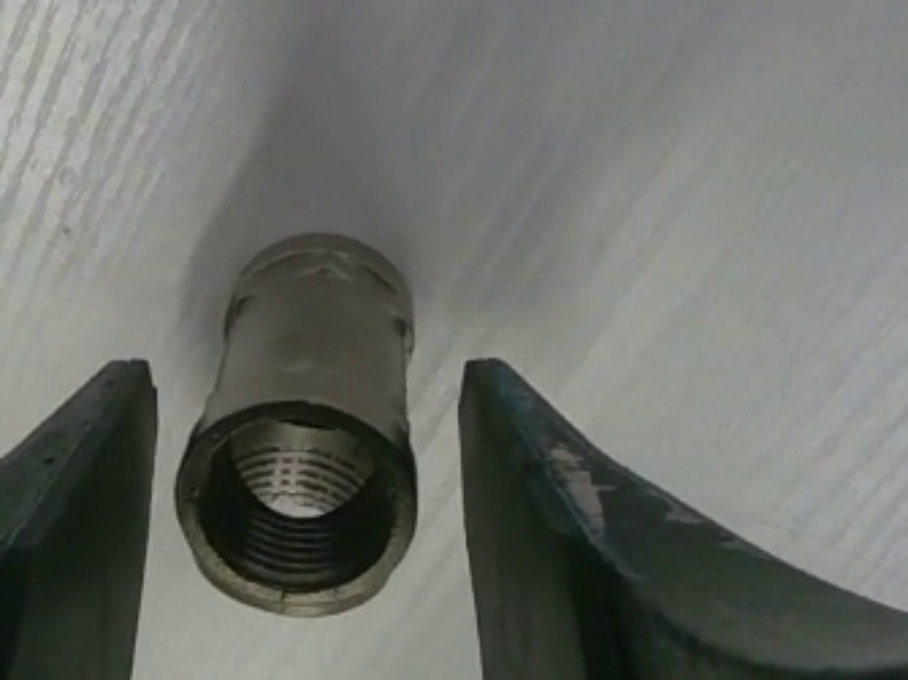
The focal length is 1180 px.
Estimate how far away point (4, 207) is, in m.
0.161
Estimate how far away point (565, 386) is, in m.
0.167
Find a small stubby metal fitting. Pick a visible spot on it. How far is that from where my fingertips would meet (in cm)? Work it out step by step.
Where the fingertips would meet: at (306, 389), depth ≈ 14.9 cm
Small stubby metal fitting: at (299, 456), depth ≈ 13.1 cm
Ahead = object depth - fingertip depth = 13.1 - 14.9 = -1.8 cm
Right of the fingertips ≈ -0.1 cm
Down from the fingertips ≈ 0.5 cm
Straight-line distance = √(ahead² + right² + down²) = √((-1.8)² + (-0.1)² + 0.5²) = 1.9 cm
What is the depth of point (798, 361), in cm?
16.3
